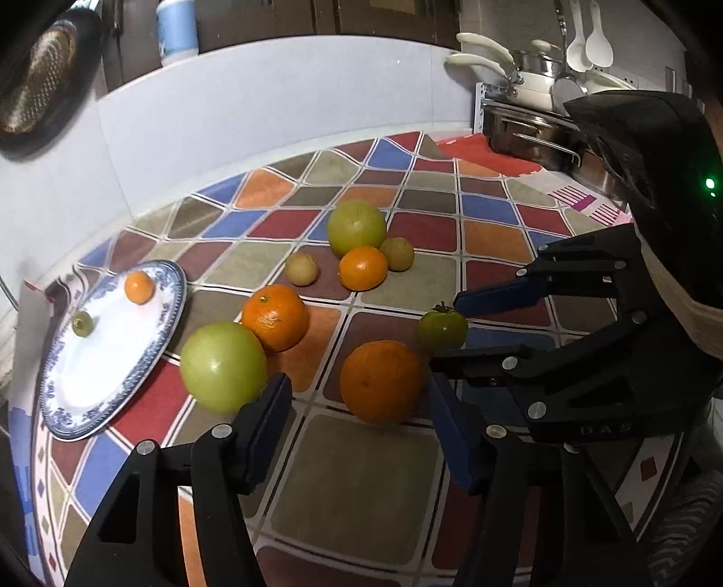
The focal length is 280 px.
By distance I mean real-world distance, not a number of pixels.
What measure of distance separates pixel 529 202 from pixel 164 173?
51.7cm

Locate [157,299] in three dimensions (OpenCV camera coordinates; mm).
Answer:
(-189, -7, 212)

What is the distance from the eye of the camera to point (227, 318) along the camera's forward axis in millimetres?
196

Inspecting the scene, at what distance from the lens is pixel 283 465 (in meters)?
0.12

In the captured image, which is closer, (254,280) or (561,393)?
(561,393)

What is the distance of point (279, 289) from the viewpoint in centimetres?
16.5

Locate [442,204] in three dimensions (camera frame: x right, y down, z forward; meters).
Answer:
(0.100, -0.123, 0.304)

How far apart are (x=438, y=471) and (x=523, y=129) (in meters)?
0.61

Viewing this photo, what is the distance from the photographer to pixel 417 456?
0.12m

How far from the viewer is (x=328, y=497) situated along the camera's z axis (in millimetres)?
108

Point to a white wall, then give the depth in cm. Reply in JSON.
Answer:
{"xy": [271, 108], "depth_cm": 32.3}

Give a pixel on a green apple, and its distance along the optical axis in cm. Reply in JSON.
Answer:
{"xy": [223, 366], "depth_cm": 12.0}

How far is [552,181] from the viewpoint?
1.283 feet

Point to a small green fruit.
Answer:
(82, 324)

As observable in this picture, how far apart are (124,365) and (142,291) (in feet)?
0.26

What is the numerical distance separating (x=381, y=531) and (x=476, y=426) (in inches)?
2.78

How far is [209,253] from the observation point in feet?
0.88

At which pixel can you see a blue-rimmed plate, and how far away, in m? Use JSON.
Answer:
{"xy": [135, 357], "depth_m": 0.164}

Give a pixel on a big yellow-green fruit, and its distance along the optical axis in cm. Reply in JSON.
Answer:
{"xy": [357, 228], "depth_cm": 20.5}

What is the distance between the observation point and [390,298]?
19.9 centimetres

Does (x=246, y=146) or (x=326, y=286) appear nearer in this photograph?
(x=326, y=286)

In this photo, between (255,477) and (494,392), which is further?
(494,392)
